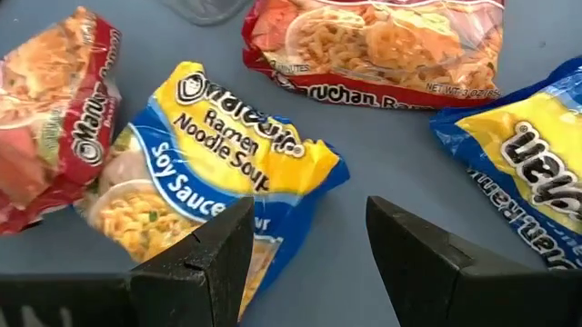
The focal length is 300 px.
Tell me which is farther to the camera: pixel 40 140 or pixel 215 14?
pixel 215 14

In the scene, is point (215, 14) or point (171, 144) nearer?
point (171, 144)

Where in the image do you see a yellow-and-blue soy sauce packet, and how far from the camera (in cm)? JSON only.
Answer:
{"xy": [209, 173], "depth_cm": 13.6}

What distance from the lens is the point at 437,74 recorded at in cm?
13.2

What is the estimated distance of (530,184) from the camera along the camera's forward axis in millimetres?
114

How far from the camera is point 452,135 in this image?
132mm

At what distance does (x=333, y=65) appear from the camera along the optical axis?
0.499 ft

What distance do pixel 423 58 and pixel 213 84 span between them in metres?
0.103

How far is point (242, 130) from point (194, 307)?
96 millimetres

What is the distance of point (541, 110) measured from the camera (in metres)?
0.116

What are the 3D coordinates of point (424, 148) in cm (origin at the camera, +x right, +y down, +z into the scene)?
(6.9, -0.7, 15.0)

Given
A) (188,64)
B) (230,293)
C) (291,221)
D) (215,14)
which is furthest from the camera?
(215,14)

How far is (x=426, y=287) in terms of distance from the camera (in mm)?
69

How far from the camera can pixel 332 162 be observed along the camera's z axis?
12.5 cm

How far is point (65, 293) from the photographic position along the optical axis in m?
0.034

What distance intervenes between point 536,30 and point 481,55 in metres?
0.060

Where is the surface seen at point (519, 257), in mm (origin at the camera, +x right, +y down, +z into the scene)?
(99, 41, 125)

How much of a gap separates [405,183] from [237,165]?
82 mm
